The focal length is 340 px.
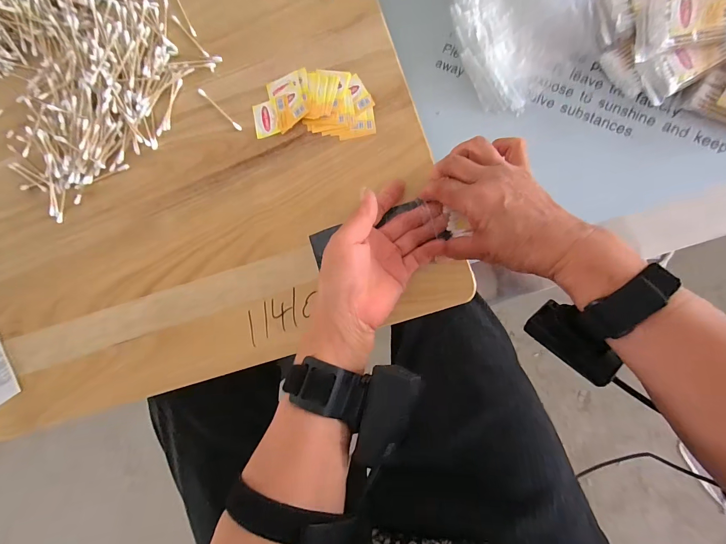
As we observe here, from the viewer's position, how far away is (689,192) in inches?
14.41

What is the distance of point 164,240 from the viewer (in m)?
0.383

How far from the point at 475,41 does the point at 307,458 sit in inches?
16.80

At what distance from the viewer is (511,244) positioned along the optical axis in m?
0.262

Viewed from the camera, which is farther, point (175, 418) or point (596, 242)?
point (175, 418)

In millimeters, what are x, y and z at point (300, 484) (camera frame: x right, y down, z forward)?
(-42, 142, 227)

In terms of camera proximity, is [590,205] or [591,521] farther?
[590,205]

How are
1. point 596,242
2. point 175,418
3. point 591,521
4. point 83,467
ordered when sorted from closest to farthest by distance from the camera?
point 596,242, point 591,521, point 175,418, point 83,467

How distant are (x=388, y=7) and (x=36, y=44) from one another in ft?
1.403

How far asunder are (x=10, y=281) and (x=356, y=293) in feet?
1.458

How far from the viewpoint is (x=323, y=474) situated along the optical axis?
0.237 meters

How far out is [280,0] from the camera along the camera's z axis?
1.249ft

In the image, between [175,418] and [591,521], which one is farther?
[175,418]

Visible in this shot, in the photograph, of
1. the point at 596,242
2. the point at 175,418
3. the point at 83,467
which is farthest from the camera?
the point at 83,467

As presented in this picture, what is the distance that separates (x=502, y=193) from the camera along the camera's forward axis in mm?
260

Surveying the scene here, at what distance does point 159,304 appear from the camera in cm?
37.6

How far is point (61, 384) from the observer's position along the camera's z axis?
389 mm

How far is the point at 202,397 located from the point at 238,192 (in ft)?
0.756

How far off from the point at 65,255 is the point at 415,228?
0.406 metres

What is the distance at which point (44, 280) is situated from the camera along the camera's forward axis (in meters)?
0.404

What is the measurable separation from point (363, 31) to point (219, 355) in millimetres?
381

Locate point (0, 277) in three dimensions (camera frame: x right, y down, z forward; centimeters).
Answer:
(-44.1, 0.7, 41.4)

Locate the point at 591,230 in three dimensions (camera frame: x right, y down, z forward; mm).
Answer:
(167, -30, 249)
